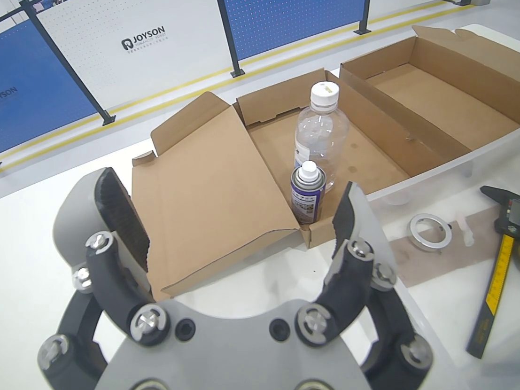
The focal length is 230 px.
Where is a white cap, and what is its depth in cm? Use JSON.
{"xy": [325, 93], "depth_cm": 24.5}
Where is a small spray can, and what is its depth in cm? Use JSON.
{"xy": [308, 181], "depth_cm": 27.5}
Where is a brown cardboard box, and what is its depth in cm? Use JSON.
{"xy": [212, 198], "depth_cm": 37.0}
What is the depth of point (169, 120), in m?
0.482
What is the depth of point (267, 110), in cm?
49.3
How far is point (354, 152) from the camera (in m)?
0.408
